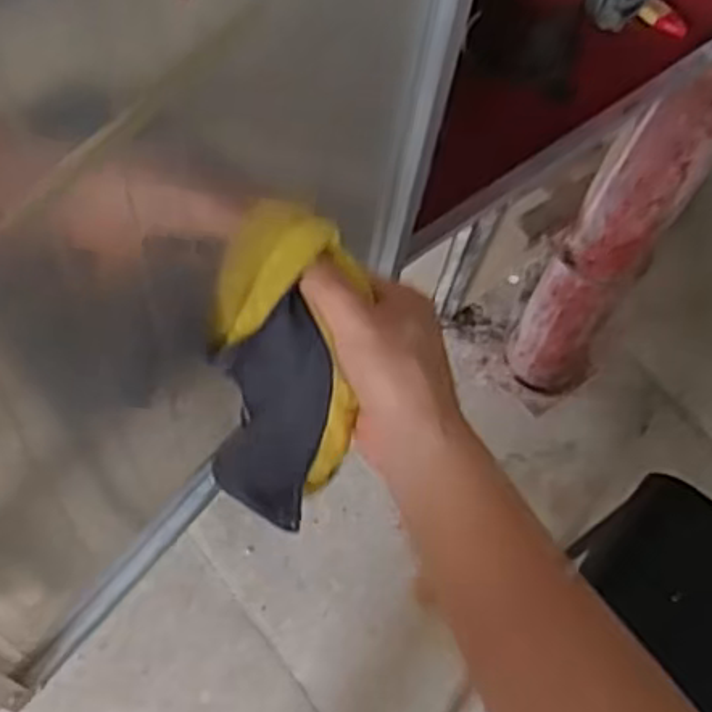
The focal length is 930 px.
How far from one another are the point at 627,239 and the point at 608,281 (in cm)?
9.8

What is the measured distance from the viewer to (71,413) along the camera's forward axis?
5.013 ft

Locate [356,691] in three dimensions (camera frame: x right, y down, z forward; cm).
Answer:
(0.0, 50.4, 137.2)

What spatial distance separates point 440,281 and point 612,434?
39.5 centimetres

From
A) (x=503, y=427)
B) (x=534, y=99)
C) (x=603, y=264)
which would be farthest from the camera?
(x=503, y=427)

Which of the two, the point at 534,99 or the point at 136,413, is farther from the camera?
the point at 136,413

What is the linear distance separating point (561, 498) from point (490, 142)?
0.864 m

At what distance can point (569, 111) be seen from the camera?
0.839 meters

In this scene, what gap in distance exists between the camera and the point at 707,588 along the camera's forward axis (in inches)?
40.99

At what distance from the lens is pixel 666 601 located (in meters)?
1.053

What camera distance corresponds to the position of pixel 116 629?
1.398m

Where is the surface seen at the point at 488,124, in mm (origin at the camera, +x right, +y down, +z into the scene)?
(115, -203, 856)

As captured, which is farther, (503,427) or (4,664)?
(503,427)

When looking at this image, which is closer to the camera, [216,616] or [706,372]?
[216,616]

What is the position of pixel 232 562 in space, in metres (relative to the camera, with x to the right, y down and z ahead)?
(-0.195, 0.326, 1.436)

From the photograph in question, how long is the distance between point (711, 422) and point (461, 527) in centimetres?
143.4

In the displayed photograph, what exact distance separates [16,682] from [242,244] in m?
0.290

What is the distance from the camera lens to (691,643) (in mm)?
1037

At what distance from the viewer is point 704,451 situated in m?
1.582

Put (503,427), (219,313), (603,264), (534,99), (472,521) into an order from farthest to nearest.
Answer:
(503,427) > (603,264) > (534,99) > (219,313) > (472,521)

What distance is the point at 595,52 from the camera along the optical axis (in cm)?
83.0

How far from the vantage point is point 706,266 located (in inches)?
70.47

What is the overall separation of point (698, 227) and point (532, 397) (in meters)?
0.487
